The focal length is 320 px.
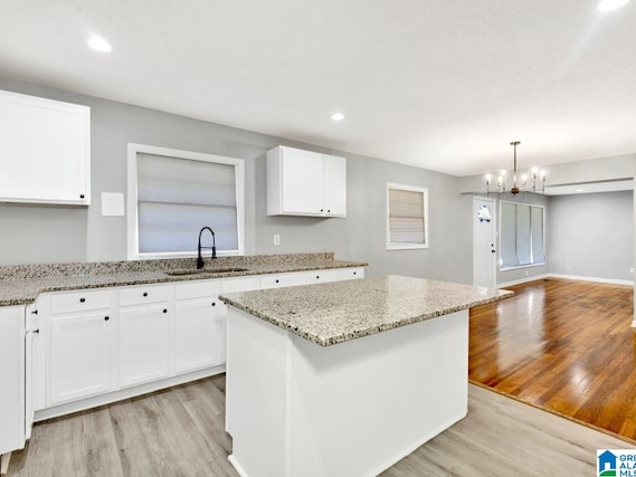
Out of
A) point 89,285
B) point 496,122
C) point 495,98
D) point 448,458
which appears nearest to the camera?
point 448,458

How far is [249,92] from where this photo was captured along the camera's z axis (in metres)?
2.69

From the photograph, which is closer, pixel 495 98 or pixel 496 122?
pixel 495 98

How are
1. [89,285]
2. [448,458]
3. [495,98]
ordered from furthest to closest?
[495,98] > [89,285] > [448,458]

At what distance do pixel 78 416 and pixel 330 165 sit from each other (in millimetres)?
3298

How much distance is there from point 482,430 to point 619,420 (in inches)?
38.3

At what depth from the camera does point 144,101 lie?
111 inches

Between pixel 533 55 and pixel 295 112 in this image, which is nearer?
pixel 533 55

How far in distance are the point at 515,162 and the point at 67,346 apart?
18.5ft

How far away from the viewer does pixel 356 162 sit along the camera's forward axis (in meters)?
4.67

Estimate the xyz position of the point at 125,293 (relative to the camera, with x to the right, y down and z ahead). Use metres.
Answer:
(-1.43, 0.41, 2.38)

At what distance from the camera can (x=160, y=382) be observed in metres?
2.59

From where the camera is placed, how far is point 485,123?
341 centimetres

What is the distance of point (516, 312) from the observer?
204 inches

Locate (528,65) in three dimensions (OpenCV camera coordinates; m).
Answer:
(1.44, -1.19, 2.26)

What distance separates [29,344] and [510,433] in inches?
114

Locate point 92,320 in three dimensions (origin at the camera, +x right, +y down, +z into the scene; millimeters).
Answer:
(-1596, 576, 2250)

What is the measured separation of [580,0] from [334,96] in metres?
1.63

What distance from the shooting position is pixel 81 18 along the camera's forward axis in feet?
5.78

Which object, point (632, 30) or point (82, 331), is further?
point (82, 331)

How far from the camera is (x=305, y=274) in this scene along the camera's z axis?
3396mm

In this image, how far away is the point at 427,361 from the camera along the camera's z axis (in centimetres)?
194

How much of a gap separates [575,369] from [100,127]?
4760mm
